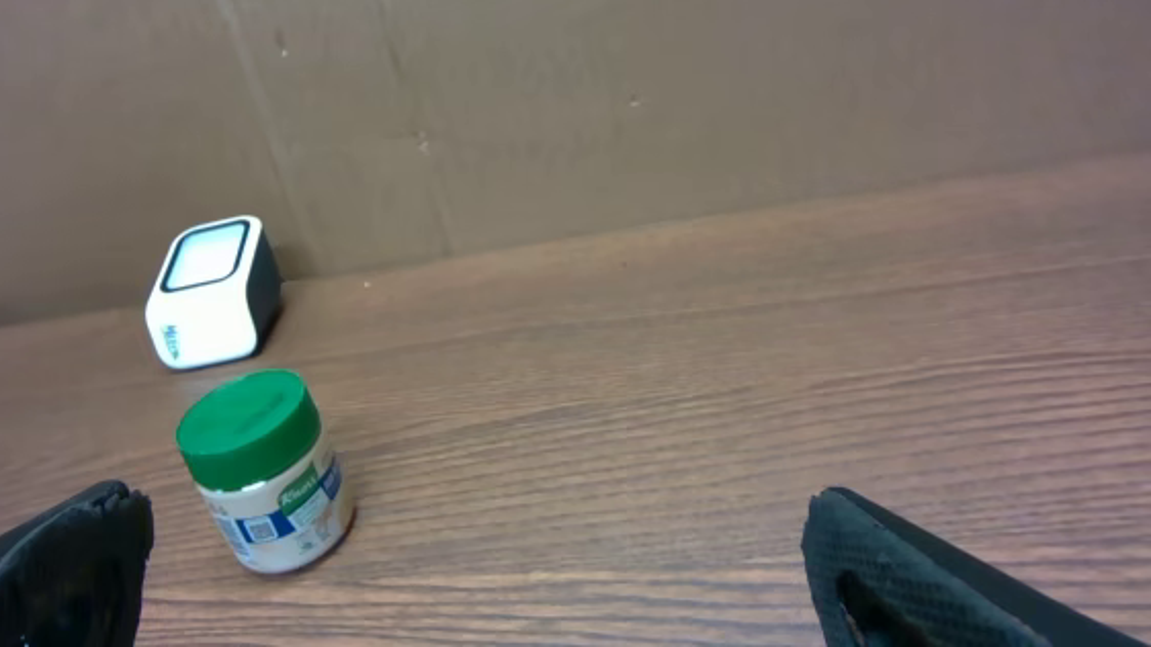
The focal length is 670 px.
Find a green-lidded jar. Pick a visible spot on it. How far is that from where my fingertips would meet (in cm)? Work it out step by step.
Where the fingertips would meet: at (488, 519), depth ≈ 9.5 cm
Green-lidded jar: at (252, 441), depth ≈ 30.2 cm
Forward = object depth - fingertip depth = 30.2 - 9.5 = 20.7 cm
Right of the fingertips ≈ -10.8 cm
Down from the fingertips ≈ 4.1 cm
Distance = sqrt(forward^2 + right^2 + down^2) = sqrt(20.7^2 + (-10.8)^2 + 4.1^2) = 23.7 cm
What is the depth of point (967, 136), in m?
0.544
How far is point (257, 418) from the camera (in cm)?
31.7
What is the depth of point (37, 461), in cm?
49.0
